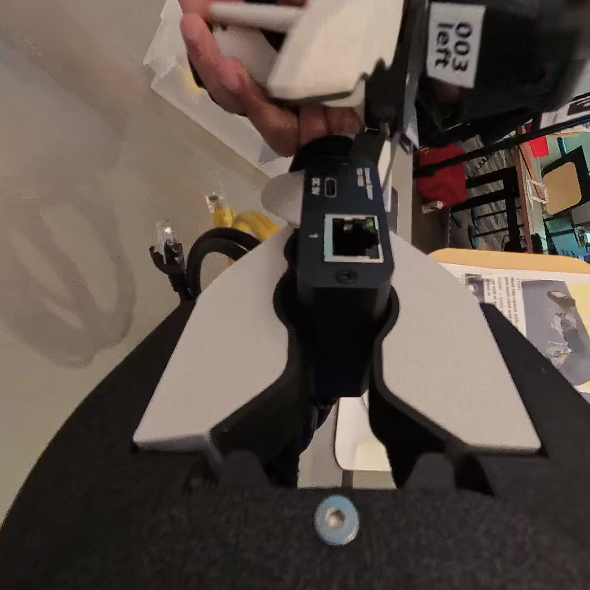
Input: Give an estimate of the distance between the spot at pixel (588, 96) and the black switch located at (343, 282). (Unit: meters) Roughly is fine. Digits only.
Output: 1.25
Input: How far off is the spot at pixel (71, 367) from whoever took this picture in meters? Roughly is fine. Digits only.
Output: 0.29
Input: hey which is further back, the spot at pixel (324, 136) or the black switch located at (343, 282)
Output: spot at pixel (324, 136)
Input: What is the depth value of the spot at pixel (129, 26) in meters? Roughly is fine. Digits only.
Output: 0.34
